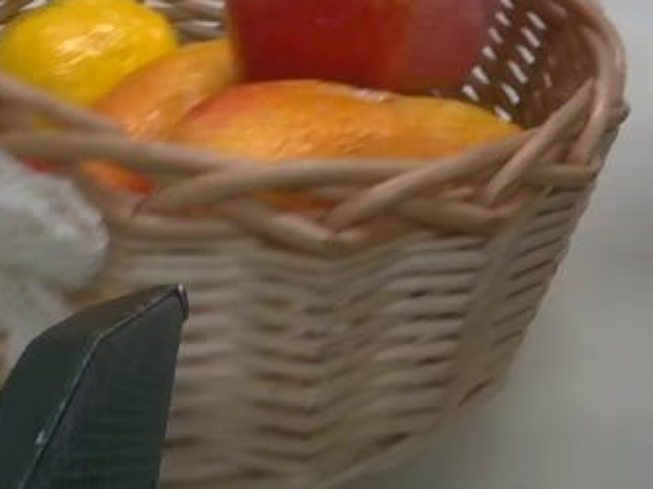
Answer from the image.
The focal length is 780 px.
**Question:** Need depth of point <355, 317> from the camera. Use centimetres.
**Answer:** Looking through the camera, point <355, 317> is about 14.6 cm away.

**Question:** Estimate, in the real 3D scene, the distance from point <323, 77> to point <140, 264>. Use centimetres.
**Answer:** Going straight from point <323, 77> to point <140, 264> covers 7.6 cm.

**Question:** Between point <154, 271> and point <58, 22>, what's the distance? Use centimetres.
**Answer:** From point <154, 271> to point <58, 22> it is 13.2 cm.

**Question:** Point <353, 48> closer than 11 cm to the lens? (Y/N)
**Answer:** N.

